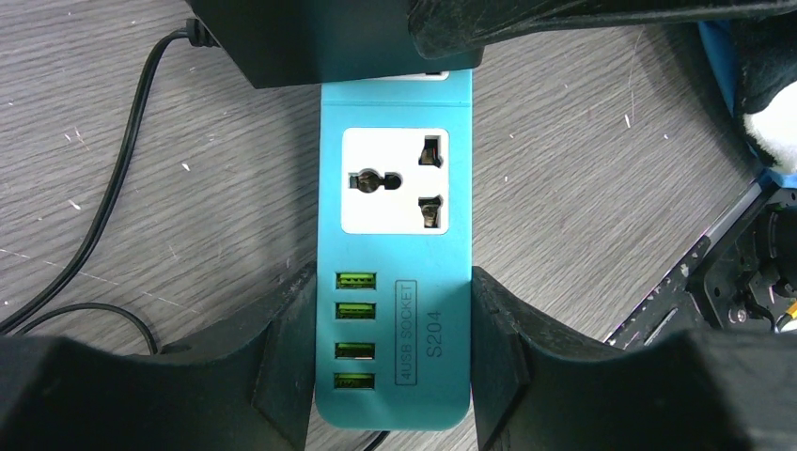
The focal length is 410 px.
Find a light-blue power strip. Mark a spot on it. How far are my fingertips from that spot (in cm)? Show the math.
Where the fingertips would meet: pixel (391, 277), depth ≈ 14.9 cm
Light-blue power strip: pixel (394, 251), depth ≈ 12.6 cm
Forward = object depth - fingertip depth = 12.6 - 14.9 = -2.3 cm
Right of the fingertips ≈ 0.1 cm
Down from the fingertips ≈ -1.1 cm
Straight-line distance = √(forward² + right² + down²) = √((-2.3)² + 0.1² + (-1.1)²) = 2.6 cm
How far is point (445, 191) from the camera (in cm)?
12.8
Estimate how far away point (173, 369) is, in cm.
5.0
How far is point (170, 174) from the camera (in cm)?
14.0
